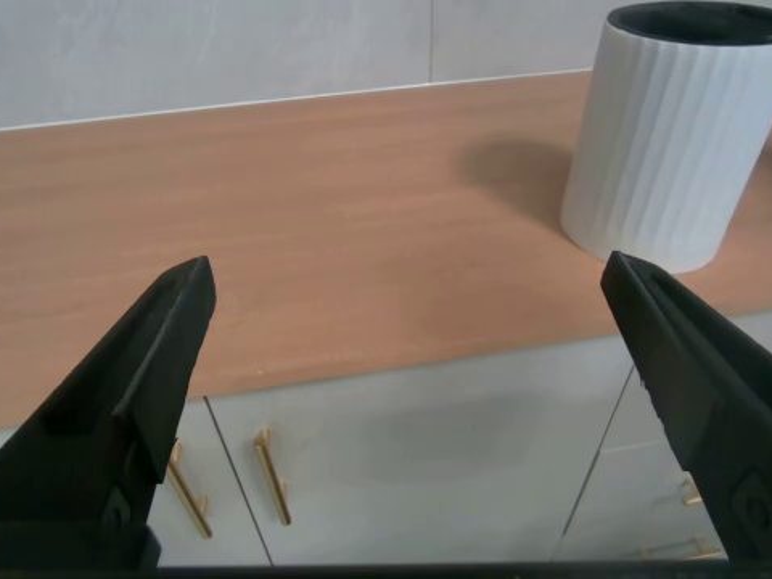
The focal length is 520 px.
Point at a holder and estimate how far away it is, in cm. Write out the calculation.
Position in the image: (682, 137)
Endpoints: (585, 110), (760, 149)
Apparent span = sqrt((760 - 585)^2 + (149 - 110)^2) = 179 px
True span: about 13.7 cm
Depth = focal length * true span / apparent span = 520 * 13.7 / 179 = 39.8 cm
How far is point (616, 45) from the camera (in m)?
0.406
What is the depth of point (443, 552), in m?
0.732
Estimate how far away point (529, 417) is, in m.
0.511
